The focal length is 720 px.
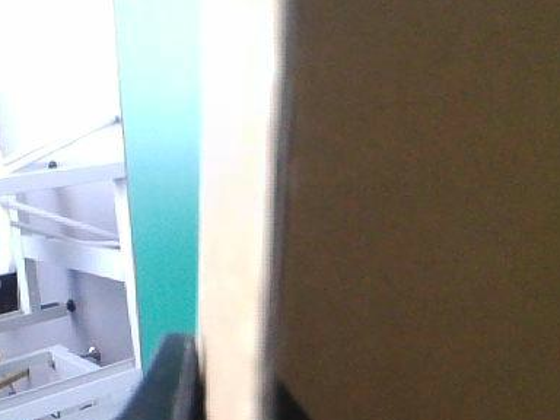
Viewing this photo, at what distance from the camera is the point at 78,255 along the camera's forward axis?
2.45m

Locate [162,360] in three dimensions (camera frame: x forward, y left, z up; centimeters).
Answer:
(10.3, 1.7, -2.2)

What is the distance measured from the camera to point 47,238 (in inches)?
101.73

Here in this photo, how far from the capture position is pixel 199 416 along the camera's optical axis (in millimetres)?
96

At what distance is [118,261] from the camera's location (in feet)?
7.36

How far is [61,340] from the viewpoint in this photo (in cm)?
291.7

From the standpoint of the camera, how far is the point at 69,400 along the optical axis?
69.67 inches

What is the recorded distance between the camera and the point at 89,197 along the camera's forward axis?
2.52m

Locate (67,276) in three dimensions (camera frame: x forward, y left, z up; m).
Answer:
(2.821, 0.847, -0.267)

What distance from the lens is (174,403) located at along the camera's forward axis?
9.1 centimetres

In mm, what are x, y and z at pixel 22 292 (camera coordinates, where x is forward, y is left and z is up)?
(2674, 979, -316)

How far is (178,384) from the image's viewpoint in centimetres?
9.6
